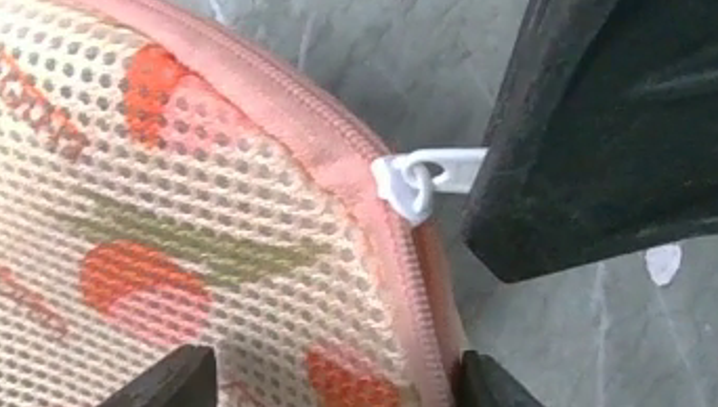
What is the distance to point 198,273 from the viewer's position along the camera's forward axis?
0.140m

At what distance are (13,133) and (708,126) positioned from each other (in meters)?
0.103

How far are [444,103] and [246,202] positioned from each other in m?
0.109

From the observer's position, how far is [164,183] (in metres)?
0.136

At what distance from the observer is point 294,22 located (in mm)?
234

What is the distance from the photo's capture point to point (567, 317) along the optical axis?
22.7 centimetres

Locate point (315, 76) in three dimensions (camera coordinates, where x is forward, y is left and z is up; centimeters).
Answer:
(23.4, 1.1, 3.2)

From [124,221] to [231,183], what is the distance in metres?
0.022

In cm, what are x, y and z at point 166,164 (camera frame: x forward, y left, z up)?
(13.5, 2.8, 0.6)

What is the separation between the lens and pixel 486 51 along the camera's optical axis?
228mm

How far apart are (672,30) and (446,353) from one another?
0.193ft

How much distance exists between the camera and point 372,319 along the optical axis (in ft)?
0.422

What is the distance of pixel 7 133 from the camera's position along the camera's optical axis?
0.474ft

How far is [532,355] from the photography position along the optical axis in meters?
0.228

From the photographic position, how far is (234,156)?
130 mm

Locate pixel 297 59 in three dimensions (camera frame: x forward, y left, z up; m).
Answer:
(0.234, 0.016, 0.036)

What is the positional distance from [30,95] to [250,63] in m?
0.035

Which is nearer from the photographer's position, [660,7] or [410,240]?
[660,7]

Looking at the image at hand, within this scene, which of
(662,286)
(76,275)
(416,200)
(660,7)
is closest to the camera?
(660,7)

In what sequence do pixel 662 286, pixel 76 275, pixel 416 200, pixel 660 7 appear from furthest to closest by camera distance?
pixel 662 286 → pixel 76 275 → pixel 416 200 → pixel 660 7

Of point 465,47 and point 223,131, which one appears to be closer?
point 223,131

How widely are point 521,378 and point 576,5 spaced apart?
0.155m
